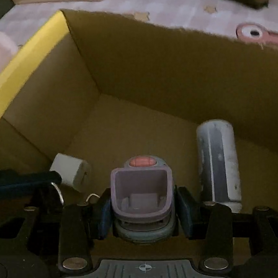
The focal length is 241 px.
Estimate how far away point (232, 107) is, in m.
0.182
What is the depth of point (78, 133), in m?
0.251
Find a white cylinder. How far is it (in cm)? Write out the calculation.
Location: (218, 161)
Edge pixels: (199, 168), (238, 165)
Apparent size = √((238 - 199)² + (168 - 165)²) = 39 px
Physical size ≈ 3.1 cm
Depth = focal length · physical size / apparent size = 241 · 3.1 / 39 = 19.2 cm
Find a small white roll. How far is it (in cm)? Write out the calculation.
Location: (70, 175)
Edge pixels: (68, 186), (77, 158)
Apparent size = √((77 - 68)² + (186 - 158)²) = 29 px
Physical size ≈ 2.6 cm
Depth = focal length · physical size / apparent size = 241 · 2.6 / 29 = 21.6 cm
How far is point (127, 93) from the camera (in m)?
0.242
